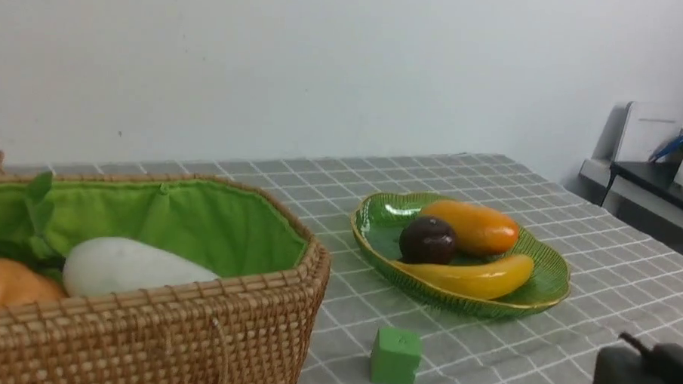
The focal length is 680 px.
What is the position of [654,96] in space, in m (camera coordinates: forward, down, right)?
(1.411, -0.199, 0.655)

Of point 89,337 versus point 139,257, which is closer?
point 89,337

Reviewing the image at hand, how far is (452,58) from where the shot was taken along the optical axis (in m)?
1.028

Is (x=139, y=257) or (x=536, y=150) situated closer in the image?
(x=139, y=257)

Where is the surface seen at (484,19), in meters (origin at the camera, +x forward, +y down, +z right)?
(1.020, -0.257, 0.213)

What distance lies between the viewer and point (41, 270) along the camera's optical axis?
0.457m

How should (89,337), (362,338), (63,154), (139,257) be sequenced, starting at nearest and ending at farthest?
(89,337) < (139,257) < (362,338) < (63,154)

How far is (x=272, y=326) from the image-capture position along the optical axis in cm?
41.8

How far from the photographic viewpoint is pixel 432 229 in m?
0.710

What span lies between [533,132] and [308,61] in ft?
1.733

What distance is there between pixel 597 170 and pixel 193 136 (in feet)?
2.906

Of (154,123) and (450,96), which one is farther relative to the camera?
(450,96)

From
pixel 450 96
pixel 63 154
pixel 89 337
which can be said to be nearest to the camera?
pixel 89 337

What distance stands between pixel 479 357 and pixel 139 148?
0.460 metres

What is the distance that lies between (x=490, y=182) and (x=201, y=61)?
0.509 meters

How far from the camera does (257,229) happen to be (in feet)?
1.668

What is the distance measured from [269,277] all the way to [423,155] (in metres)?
0.713

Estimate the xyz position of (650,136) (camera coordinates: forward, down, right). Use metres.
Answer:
(1.431, -0.117, 0.656)

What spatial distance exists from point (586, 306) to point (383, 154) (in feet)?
1.325

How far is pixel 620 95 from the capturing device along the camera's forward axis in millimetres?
1338

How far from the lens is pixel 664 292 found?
0.848m

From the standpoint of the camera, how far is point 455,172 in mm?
1081

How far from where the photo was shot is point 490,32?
1044mm
